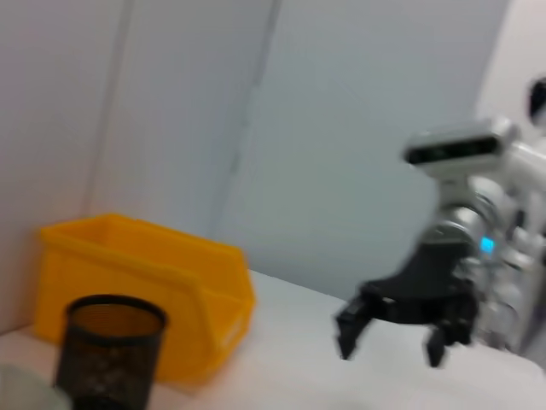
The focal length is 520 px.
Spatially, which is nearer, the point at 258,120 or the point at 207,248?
the point at 207,248

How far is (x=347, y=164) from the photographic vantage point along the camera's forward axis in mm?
930

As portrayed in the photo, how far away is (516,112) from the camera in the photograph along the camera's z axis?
241.6 cm

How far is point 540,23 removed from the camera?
2.351 meters

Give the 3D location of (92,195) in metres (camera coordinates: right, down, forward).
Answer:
(-0.205, -0.014, 0.614)

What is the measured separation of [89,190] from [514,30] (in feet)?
7.681

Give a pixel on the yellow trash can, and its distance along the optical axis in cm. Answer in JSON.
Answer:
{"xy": [171, 283], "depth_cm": 50.0}

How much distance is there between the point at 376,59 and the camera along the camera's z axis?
902 mm

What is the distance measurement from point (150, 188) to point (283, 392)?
33.3cm

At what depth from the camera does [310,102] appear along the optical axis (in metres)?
0.929

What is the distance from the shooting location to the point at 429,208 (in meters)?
0.915

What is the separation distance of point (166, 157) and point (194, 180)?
109 mm

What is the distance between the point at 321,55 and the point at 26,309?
2.046 ft

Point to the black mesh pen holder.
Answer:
(109, 350)

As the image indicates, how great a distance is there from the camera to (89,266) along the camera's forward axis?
0.524 m

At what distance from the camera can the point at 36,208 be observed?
0.539 metres

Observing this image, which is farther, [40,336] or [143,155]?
[143,155]

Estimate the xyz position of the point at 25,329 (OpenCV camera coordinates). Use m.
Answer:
(-0.263, 0.133, 0.570)
